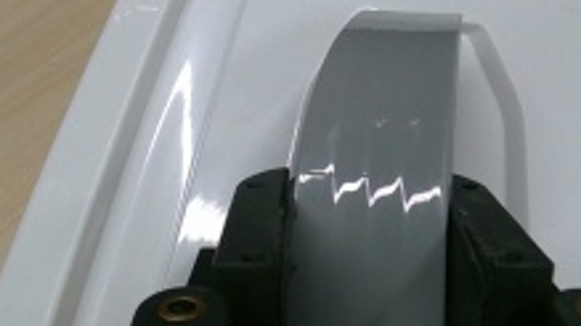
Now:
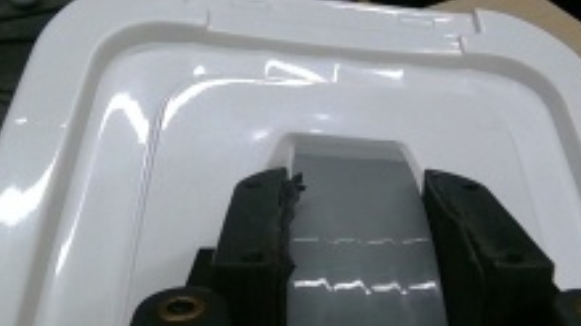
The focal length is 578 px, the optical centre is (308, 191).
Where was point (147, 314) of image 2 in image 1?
on the gripper
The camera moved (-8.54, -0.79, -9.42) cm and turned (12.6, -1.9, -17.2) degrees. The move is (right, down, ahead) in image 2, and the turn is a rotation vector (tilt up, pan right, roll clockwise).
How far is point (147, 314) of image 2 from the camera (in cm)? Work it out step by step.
Match in image 1: it moves with the camera, so can't triangulate
Depth ~ 7.1 cm
